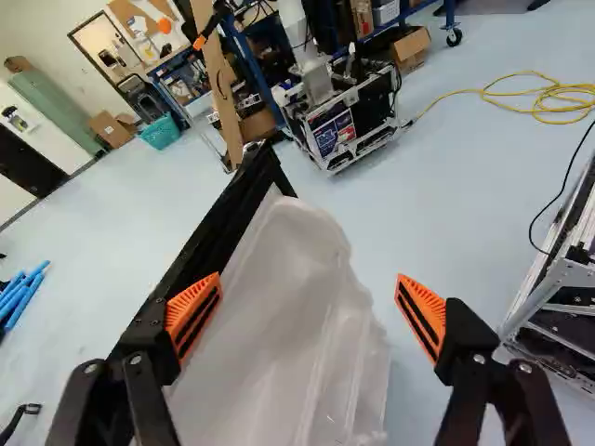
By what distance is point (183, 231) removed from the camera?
1732 mm

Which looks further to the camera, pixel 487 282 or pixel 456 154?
pixel 456 154

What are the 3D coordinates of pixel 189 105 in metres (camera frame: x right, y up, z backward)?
(-1.960, 2.131, -3.662)

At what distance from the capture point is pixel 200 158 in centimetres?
260.2

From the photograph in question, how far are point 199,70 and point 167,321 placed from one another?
450.9 centimetres

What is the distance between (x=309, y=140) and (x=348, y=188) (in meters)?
0.365

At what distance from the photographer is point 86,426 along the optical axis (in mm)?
79

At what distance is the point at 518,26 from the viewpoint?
1.816 m

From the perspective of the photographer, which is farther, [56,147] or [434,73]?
[56,147]

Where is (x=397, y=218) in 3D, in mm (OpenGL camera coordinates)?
(450, 70, -1097)

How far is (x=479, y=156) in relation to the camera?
1149mm

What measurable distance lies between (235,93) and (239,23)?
2.274ft

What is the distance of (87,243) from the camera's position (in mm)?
2329

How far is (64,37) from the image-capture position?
403.3 cm

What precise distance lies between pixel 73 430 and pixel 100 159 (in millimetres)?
7026

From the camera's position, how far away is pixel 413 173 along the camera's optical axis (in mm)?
1243

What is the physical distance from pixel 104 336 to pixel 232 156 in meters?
1.552

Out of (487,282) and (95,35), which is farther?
(95,35)

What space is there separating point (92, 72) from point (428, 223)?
7072 mm

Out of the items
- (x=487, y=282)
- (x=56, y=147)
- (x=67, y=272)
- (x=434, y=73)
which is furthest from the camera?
(x=56, y=147)

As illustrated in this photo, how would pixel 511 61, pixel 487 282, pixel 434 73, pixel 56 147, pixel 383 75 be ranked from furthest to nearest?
pixel 56 147
pixel 434 73
pixel 511 61
pixel 383 75
pixel 487 282

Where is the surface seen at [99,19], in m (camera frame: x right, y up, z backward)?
(-4.244, 4.400, -4.254)

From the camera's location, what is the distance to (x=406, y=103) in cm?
170.7
